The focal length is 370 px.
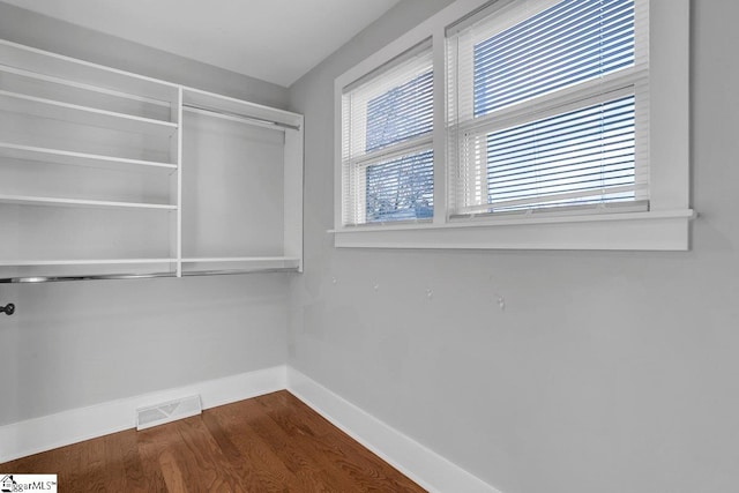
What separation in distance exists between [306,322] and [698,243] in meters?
2.30

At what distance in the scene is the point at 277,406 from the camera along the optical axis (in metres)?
2.69

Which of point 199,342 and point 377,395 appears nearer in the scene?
point 377,395

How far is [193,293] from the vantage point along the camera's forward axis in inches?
105

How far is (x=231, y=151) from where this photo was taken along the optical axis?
2807 millimetres

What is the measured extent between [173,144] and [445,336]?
2.01m

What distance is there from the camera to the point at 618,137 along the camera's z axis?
121 cm

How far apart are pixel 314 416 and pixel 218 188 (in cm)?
176

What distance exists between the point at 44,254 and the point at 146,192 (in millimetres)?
644

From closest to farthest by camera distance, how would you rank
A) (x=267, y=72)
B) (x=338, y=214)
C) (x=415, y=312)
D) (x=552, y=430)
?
(x=552, y=430)
(x=415, y=312)
(x=338, y=214)
(x=267, y=72)

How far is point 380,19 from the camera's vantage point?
213 cm

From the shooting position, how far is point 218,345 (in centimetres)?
276

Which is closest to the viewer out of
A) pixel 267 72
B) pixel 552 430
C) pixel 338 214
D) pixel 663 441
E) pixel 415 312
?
pixel 663 441

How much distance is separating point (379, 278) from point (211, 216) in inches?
55.8

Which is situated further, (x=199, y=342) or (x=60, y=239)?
(x=199, y=342)

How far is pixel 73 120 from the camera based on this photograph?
7.22 ft

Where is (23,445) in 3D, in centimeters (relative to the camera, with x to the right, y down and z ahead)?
(-191, 110, 206)

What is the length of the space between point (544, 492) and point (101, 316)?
8.33 feet

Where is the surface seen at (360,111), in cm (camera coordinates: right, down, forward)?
(-5, -84, 234)

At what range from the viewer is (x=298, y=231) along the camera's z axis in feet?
9.29

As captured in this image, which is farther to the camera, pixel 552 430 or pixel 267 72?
pixel 267 72

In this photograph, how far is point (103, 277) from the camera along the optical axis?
2.05 meters

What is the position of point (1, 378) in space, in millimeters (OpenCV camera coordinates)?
(-2006, 718, 2041)
